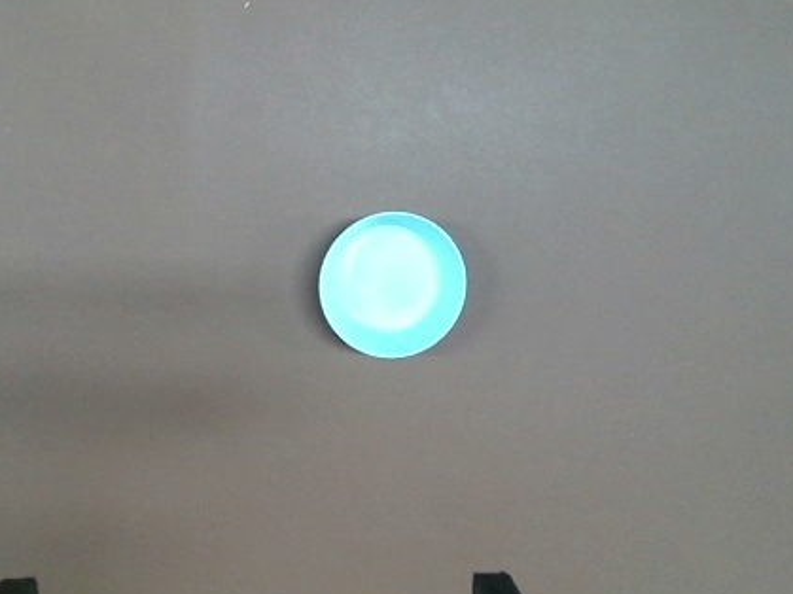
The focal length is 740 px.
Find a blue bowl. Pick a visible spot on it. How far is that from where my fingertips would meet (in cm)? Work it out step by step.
Where the fingertips would meet: at (257, 587), depth: about 16.4 cm
Blue bowl: at (394, 286), depth: about 63.9 cm
Ahead = object depth - fingertip depth = 63.9 - 16.4 = 47.5 cm
Right of the fingertips: about 8.8 cm
Down from the fingertips: about -9.0 cm
Total distance = sqrt(ahead^2 + right^2 + down^2) = sqrt(47.5^2 + 8.8^2 + (-9.0)^2) = 49.1 cm
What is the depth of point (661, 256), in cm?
63.7
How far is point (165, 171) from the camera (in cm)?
62.2
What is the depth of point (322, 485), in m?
0.680
